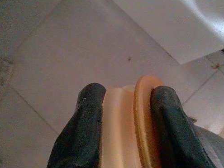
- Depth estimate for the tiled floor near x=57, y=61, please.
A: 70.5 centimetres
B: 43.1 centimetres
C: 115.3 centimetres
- A
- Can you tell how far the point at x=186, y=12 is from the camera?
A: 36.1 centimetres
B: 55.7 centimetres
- A
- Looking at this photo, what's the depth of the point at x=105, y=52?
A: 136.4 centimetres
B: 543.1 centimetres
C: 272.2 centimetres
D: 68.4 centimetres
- D
